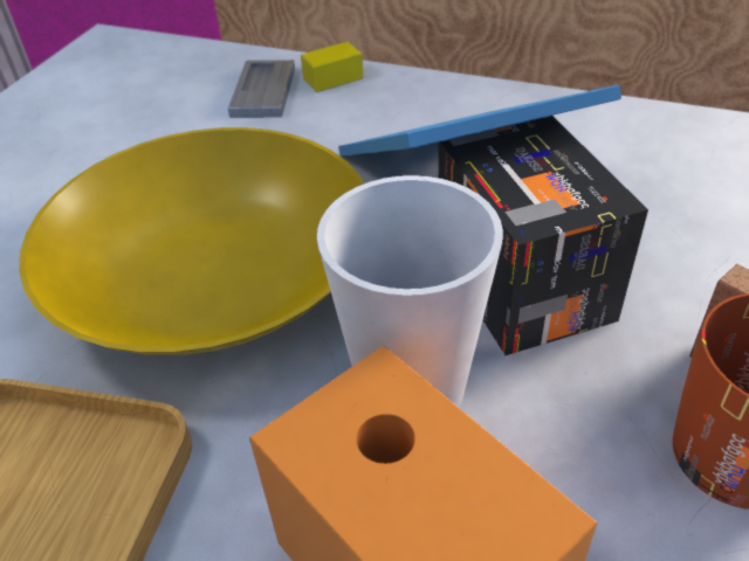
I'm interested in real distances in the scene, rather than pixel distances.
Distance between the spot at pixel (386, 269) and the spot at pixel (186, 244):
14.9 cm
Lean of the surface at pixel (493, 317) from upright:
0 deg
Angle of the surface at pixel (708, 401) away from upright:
2 deg
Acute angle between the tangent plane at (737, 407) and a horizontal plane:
89 deg
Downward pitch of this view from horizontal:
44 deg
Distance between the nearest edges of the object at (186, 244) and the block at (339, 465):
6.6 cm
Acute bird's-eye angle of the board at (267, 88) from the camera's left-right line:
87 deg
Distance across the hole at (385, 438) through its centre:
2.0 cm
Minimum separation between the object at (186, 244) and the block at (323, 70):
11.2 cm
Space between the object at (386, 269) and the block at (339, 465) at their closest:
0.8 cm
